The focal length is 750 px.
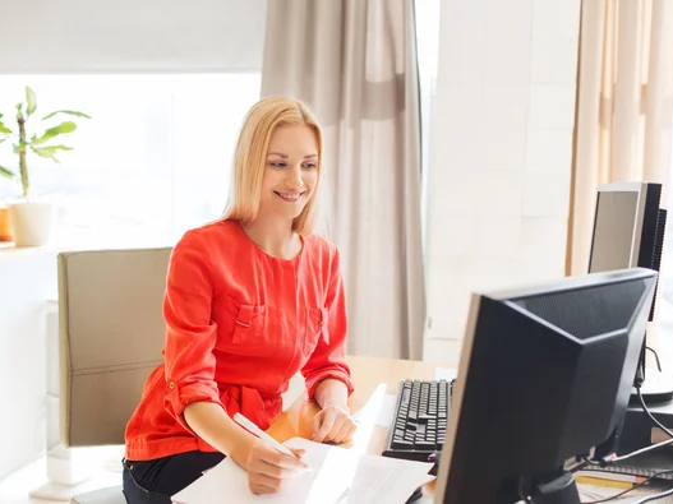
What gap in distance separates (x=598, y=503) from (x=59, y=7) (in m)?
2.72

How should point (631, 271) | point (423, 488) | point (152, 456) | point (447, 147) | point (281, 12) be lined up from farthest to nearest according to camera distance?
point (281, 12) > point (447, 147) > point (152, 456) > point (423, 488) > point (631, 271)

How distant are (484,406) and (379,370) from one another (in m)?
1.11

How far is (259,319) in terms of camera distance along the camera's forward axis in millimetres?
1387

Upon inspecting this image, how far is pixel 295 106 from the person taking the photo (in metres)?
1.43

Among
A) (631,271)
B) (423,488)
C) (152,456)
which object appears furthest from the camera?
(152,456)

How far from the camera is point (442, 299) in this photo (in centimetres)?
236

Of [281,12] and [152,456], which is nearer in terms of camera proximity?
[152,456]

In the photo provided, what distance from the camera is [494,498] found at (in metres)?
0.72

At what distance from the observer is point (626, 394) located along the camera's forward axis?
917mm

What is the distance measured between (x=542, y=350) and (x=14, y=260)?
88.6 inches

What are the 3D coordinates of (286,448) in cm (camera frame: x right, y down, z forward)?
(-7, 28, 108)

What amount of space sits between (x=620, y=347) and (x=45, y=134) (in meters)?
2.13

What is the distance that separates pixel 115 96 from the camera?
3035 mm

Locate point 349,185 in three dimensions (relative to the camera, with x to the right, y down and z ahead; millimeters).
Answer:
(46, -238, 2683)

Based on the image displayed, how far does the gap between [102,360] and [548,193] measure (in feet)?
4.55

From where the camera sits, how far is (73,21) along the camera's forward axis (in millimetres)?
2926

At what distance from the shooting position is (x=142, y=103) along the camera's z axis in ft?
9.92

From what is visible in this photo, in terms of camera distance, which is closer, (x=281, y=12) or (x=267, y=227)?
(x=267, y=227)

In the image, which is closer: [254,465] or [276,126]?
[254,465]

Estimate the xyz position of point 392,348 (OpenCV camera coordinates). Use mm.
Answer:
(203, 351, 2710)

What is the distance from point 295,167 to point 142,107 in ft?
5.94

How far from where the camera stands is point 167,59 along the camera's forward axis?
2.91 metres
